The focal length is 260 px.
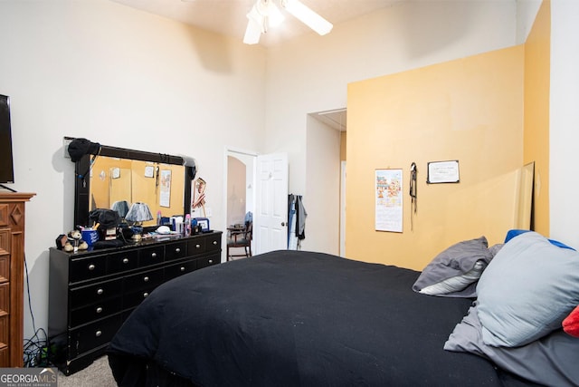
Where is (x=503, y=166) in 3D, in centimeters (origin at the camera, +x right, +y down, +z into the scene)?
(193, -24, 238)

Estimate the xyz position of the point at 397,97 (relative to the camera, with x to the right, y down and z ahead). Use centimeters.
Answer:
(118, -105, 289)

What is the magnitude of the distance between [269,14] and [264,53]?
96.2 inches

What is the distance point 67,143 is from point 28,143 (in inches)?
10.0

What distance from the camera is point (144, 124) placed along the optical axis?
2945mm

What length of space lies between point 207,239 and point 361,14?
11.7 feet

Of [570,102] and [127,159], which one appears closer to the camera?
[570,102]

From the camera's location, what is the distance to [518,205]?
7.16 feet

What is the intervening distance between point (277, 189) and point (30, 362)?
310 cm

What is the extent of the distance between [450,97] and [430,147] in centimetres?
51

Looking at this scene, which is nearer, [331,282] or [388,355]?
[388,355]

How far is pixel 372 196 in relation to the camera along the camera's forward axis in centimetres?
302

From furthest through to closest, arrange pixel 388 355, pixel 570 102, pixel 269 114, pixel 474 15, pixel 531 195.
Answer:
1. pixel 269 114
2. pixel 474 15
3. pixel 531 195
4. pixel 570 102
5. pixel 388 355

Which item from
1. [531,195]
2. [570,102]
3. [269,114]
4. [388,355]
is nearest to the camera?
[388,355]

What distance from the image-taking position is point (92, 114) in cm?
253

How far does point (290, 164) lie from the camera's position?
4266mm

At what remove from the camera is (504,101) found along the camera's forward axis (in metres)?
2.38

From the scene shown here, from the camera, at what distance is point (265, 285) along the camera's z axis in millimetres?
1490

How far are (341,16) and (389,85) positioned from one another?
4.73ft

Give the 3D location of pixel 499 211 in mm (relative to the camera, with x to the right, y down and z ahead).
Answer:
(1882, 162, 2369)

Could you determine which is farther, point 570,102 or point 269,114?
point 269,114

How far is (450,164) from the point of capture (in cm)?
261

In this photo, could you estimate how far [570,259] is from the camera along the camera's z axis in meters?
0.82
